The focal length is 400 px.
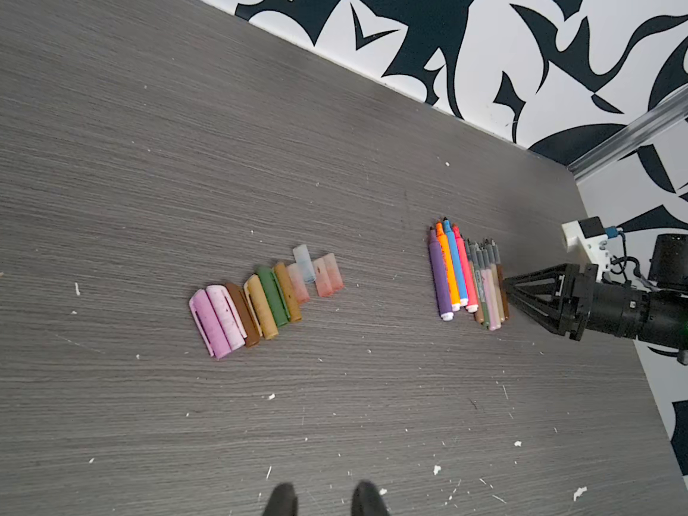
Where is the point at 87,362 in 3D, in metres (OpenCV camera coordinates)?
(-0.193, 0.074, 0.286)

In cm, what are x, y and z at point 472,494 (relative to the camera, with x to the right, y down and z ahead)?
(13.7, 23.7, 42.1)

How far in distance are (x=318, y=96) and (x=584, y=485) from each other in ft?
1.939

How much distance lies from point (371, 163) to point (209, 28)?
25.4 centimetres

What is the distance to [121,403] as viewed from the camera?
0.287 metres

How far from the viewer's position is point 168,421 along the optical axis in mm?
298

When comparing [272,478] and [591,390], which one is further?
[591,390]

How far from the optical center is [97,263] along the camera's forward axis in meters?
0.318

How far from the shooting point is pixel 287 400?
0.356 m

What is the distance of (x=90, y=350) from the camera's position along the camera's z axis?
0.290 m

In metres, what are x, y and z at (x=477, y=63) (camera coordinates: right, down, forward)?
(0.217, -0.296, 0.687)

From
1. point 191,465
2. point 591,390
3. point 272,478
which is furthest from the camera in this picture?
point 591,390

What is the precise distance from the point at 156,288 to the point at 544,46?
683mm

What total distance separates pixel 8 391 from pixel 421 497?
358 mm

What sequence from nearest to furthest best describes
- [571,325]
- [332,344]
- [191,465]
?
[191,465] < [332,344] < [571,325]

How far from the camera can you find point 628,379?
0.679 metres

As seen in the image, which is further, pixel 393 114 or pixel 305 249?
pixel 393 114

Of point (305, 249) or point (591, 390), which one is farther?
point (591, 390)

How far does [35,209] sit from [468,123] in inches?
28.14

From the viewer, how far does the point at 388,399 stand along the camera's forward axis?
0.413 m

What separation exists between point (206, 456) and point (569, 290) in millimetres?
451

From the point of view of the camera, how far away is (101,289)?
1.022 feet

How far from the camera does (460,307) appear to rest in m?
0.532
